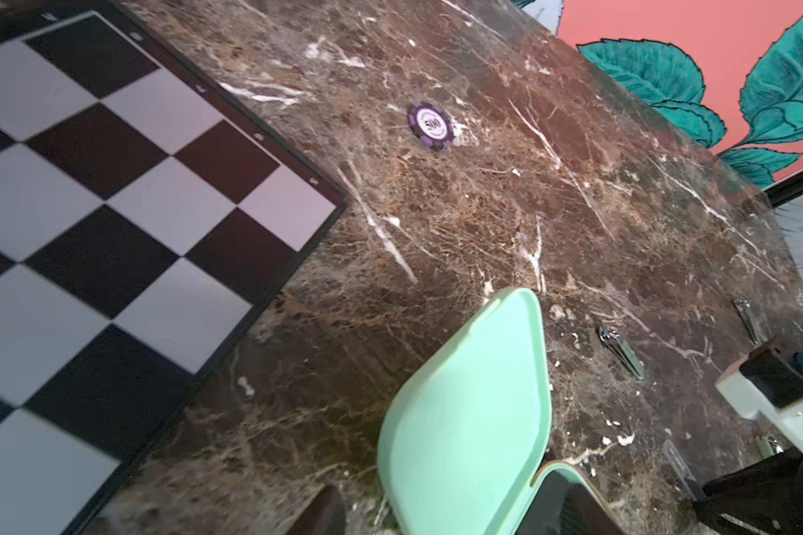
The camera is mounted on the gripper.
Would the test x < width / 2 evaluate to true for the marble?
No.
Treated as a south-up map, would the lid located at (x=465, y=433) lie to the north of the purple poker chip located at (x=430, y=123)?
Yes.
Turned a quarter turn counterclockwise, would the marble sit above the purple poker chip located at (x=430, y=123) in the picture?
Yes.
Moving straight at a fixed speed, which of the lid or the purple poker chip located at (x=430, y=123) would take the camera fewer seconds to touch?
The lid.
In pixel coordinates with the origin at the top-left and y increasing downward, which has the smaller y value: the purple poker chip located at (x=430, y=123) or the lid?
The purple poker chip.
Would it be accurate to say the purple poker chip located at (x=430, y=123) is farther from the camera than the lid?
Yes.
